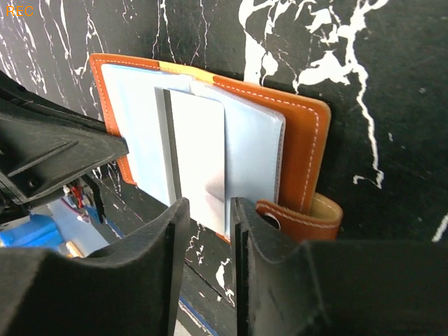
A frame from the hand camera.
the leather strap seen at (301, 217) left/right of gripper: right
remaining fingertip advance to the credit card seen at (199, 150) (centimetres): 2.0
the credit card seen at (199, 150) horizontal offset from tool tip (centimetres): 0.5 to the left
